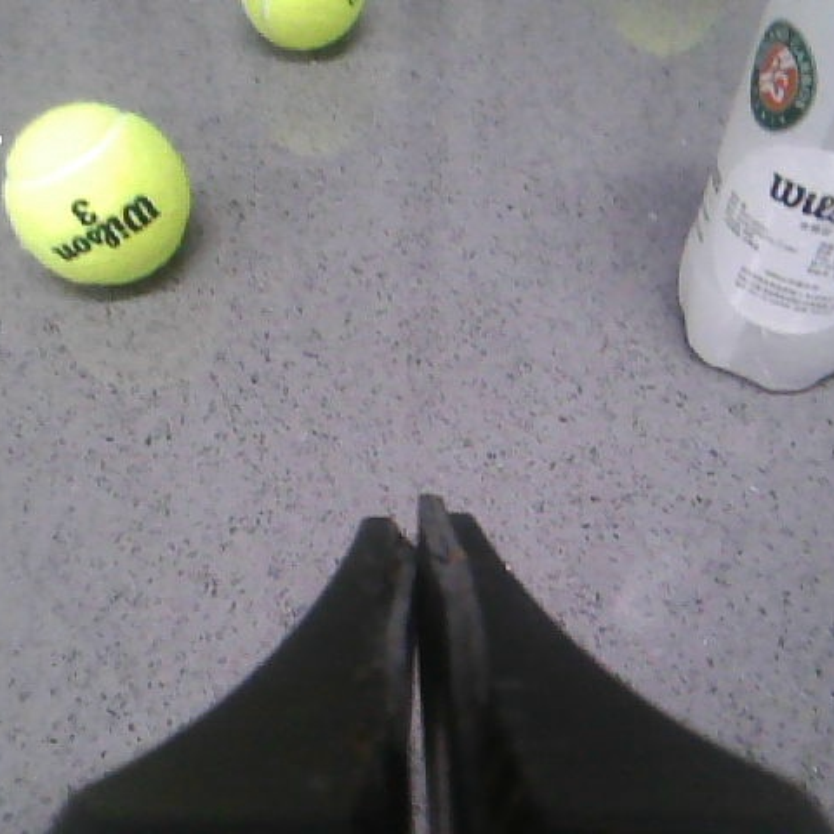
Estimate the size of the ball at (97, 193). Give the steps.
Actual size: about 6.7 cm
Endpoints: (97, 103), (97, 284)
Size in pixels = 284 - 103 = 181 px
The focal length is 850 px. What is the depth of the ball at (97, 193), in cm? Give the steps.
Distance = focal length * actual size / size in pixels = 850 * 6.7 / 181 = 31.5 cm
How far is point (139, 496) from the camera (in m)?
0.290
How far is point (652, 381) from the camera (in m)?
0.321
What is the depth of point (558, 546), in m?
0.278
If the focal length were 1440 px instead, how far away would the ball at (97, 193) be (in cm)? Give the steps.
Distance = focal length * actual size / size in pixels = 1440 * 6.7 / 181 = 53.3 cm
